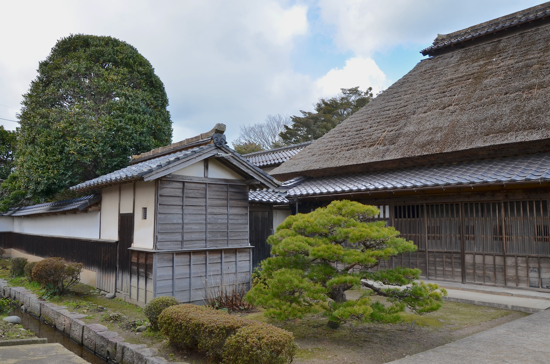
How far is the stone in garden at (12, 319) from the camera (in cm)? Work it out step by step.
Edges: (2, 319), (20, 319)
True span: about 35.0 cm
Span in the image = 20 - 2 = 18 px
Focal length: about 350 px
Distance = focal length * true span / span in the image = 350 * 35.0 / 18 = 680.6 cm
